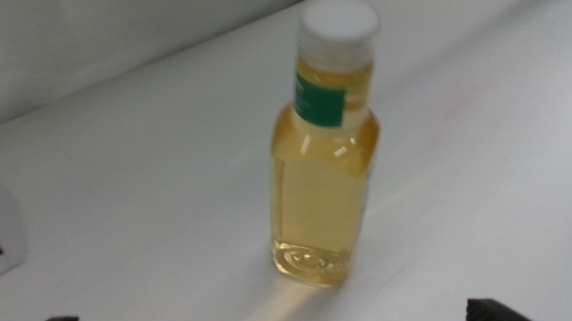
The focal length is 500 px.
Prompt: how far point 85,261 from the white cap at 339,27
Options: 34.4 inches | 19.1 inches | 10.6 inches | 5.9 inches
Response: 10.6 inches

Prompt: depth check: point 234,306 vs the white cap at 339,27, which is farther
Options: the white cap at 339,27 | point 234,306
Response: point 234,306

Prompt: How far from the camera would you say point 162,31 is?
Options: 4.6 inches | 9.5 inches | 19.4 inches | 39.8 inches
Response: 19.4 inches

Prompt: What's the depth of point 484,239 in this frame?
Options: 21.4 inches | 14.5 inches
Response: 14.5 inches

